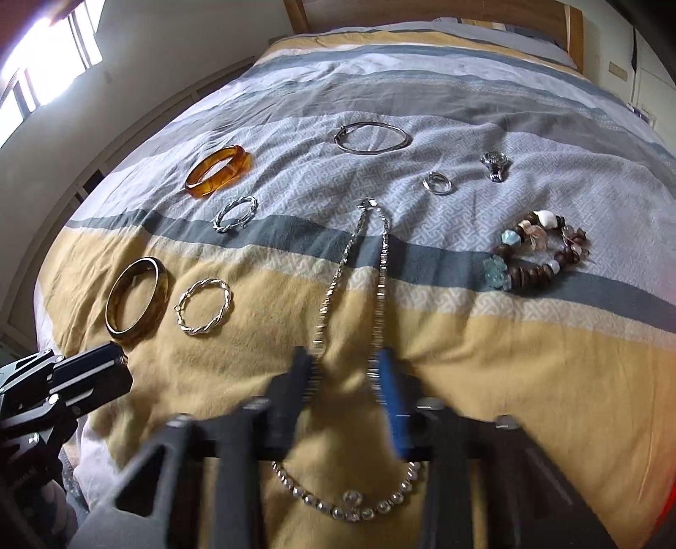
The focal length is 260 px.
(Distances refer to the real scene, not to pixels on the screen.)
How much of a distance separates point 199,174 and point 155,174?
0.148m

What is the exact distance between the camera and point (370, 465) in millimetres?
84

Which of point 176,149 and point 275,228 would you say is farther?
point 176,149

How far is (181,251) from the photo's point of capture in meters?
0.179

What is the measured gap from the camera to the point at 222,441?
0.057m

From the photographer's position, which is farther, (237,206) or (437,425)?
(237,206)

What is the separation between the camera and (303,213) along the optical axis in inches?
6.44

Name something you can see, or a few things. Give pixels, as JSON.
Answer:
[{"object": "beaded bracelet", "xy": [539, 253]}]

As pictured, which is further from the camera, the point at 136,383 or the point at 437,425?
the point at 136,383

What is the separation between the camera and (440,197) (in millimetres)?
155

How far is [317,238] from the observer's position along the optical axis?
0.150 metres

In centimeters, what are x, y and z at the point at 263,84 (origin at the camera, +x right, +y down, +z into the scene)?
(-22.6, -56.9, 53.9)

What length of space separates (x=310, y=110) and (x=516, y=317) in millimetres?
326

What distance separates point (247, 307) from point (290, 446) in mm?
86

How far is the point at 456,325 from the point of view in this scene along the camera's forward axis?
109 mm

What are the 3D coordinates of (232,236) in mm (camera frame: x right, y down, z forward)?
(-79, -36, 170)

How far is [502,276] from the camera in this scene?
115mm

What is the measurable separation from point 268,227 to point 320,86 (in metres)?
0.362
